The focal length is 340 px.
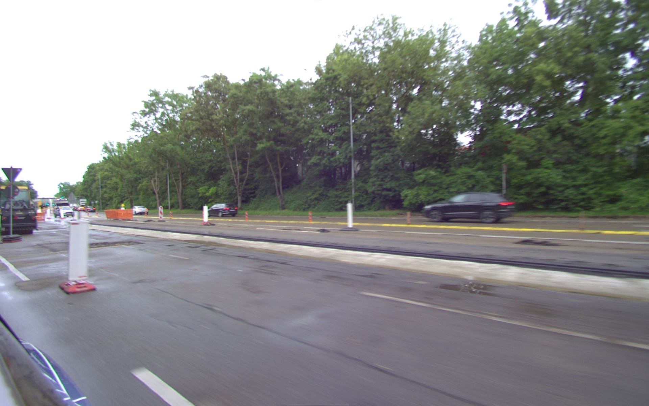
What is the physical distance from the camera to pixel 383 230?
1601 centimetres

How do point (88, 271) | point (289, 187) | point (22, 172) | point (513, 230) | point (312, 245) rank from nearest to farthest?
1. point (88, 271)
2. point (312, 245)
3. point (513, 230)
4. point (22, 172)
5. point (289, 187)

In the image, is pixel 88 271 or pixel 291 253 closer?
pixel 88 271

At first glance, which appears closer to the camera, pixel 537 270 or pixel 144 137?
pixel 537 270

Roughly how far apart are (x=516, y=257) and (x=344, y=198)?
22651mm

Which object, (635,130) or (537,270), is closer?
(537,270)

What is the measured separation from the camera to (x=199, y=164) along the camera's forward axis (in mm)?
49331

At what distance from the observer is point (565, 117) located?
19952 mm

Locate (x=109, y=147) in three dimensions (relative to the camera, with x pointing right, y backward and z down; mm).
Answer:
(-41204, -66260, -10383)

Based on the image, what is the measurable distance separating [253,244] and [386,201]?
15924 mm

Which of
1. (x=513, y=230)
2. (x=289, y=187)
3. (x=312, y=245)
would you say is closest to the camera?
(x=312, y=245)

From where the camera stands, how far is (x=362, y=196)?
28.9m

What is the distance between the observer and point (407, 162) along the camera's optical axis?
2975cm

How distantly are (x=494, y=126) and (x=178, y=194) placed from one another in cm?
4320

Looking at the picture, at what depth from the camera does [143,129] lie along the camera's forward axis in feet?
149

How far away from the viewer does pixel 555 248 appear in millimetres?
8914

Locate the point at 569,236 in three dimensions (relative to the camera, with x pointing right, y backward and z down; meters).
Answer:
(8.85, -11.94, 1.19)

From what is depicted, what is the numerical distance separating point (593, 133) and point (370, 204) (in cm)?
1534

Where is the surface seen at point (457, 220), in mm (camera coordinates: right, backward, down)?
(8049, -19670, 1032)

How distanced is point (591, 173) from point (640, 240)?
10.1 metres

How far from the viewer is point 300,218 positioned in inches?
1253

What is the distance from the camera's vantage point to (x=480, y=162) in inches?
974

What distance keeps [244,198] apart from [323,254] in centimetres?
3510
